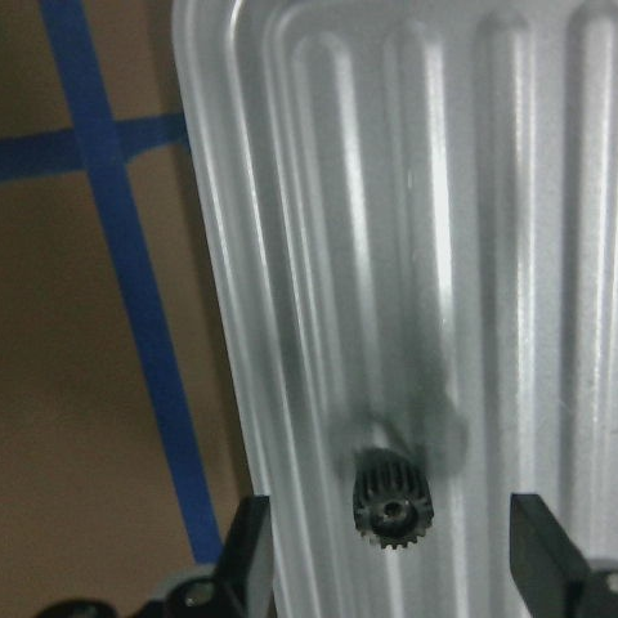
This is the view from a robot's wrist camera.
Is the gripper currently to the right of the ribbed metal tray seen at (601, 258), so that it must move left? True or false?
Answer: false
